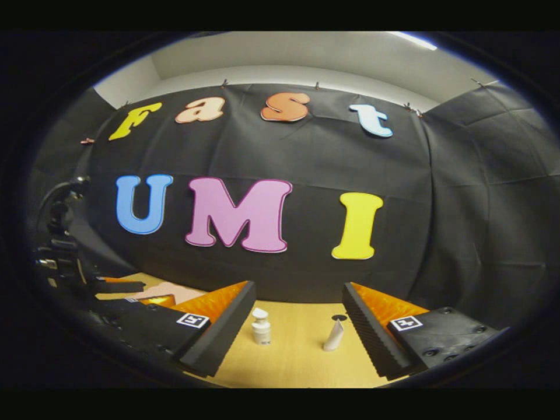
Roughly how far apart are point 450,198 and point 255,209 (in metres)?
0.817

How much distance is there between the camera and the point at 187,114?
0.672 m

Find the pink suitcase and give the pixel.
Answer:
(172,289)

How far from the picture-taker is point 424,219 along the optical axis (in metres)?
0.634

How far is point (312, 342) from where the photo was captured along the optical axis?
1.437ft

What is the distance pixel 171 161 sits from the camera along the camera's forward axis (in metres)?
0.662

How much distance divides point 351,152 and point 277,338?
2.587 ft

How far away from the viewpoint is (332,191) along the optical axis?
2.069 ft

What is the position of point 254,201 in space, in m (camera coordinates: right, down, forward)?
(-0.088, -0.032, 0.621)

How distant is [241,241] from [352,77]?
5.471 ft

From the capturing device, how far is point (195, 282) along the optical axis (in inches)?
25.94

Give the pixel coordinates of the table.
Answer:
(297, 362)

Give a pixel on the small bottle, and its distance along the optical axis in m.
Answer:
[261,326], 0.365 m

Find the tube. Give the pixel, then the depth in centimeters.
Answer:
[333, 335], 37.5 centimeters

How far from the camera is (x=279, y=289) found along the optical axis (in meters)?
0.651

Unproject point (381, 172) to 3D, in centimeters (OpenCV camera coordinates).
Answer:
(39.3, -16.9, 63.7)

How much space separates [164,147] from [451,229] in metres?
1.286

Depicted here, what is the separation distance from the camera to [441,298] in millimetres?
476
